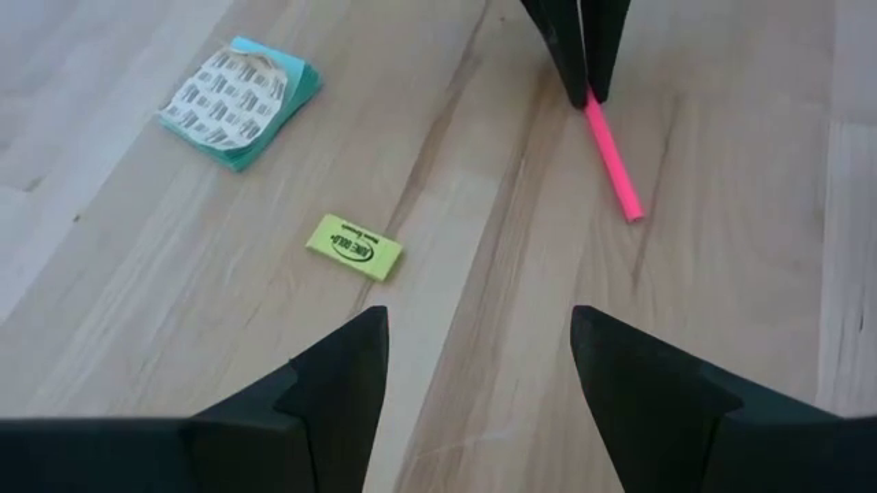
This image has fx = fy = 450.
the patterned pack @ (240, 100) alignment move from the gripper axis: left 13 cm, then up 5 cm
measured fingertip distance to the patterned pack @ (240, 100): 23 cm
